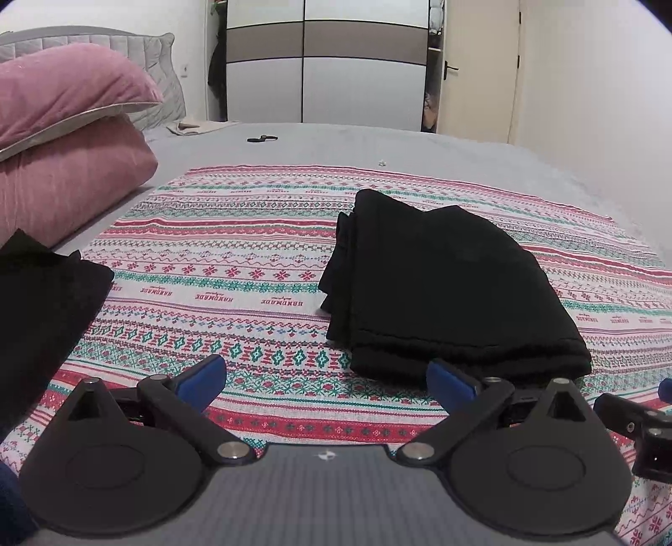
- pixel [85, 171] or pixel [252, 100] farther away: pixel [252, 100]
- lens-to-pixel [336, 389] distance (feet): 0.7
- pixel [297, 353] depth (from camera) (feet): 0.7
